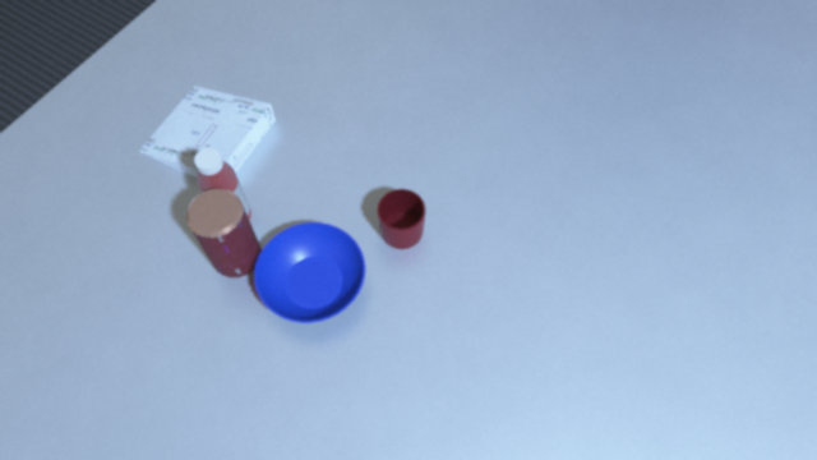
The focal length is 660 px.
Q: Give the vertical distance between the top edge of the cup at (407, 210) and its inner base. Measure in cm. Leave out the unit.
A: 5.3
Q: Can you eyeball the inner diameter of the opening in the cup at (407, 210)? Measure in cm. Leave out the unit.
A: 5.7
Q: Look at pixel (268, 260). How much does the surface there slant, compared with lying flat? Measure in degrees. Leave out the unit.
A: 57
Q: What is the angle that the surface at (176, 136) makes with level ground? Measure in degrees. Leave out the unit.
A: 14
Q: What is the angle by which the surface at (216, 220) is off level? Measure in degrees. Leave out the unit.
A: 0
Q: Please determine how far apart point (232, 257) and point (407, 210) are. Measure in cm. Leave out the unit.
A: 24.0
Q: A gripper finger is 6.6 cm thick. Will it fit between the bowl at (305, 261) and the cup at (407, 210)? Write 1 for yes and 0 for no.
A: 0
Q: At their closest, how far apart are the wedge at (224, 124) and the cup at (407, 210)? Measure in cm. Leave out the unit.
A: 22.3
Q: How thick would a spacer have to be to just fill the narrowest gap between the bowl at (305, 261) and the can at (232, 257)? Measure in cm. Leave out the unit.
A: 0.9
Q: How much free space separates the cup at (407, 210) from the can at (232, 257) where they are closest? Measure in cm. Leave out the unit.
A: 15.7
